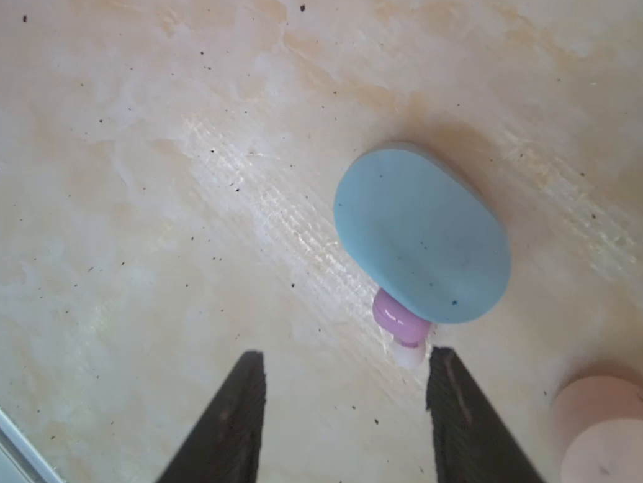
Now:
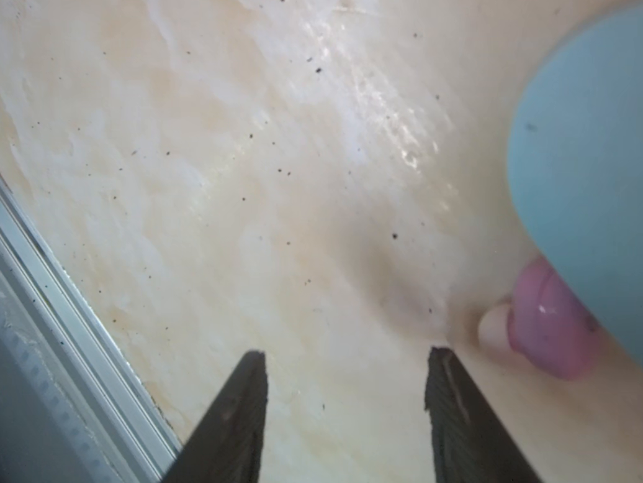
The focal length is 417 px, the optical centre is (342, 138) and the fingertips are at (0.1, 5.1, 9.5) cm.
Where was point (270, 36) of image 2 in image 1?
[205, 173]
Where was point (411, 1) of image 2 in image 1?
[287, 149]
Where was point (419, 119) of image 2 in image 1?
[298, 210]
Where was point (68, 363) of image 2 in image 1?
out of view
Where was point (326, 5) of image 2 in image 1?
[240, 153]
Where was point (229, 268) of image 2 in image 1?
[174, 345]
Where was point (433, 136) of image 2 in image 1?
[307, 219]
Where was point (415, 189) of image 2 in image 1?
[301, 252]
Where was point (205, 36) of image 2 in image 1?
[157, 177]
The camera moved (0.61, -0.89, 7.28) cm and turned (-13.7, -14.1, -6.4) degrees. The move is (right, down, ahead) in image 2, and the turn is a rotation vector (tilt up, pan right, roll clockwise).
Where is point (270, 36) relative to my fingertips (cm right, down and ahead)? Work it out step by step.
Match in image 1: (205, 173)
Lens distortion: small
With the camera's turn undone = (205, 173) rotated by (13.7, 14.1, 6.4) degrees = (314, 64)
Disparity in x = 314 - 270 = 44 px
Pixels from centre = 314 - 342 = -28 px
Depth = (focal length * move right - pixels from centre * move ahead) / disparity = (417 * 0.61 - (-28) * 7.28) / 44 = (254.37 - (-203.84)) / 44 = 458.21 / 44 = 10.4 cm
Right of the camera = (x - centre x) * depth / focal length = (270 - 342) * 10.4 / 417 = -1.8 cm
Down from the camera = (y - centre y) * depth / focal length = (36 - 138) * 10.4 / 417 = -2.5 cm
Offset = (right, down, depth) - fingertips = (-1.8, -2.5, 10.4) - (0.1, 5.1, 9.5) = (-1.9, -7.6, 0.9) cm
Would the fingertips close on that exact spot? no
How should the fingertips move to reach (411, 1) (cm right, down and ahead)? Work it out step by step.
Match in image 1: (287, 149)
Lens distortion: small, but non-square pixels can throw off triangulation
Depth by eye: about 8.5 cm
Right of the camera: about 1.4 cm
Down from the camera: about -2.6 cm
Offset = (right, down, depth) - fingertips = (1.4, -2.6, 8.5) - (0.1, 5.1, 9.5) = (1.3, -7.7, -1.0) cm
Would the fingertips close on that exact spot? no
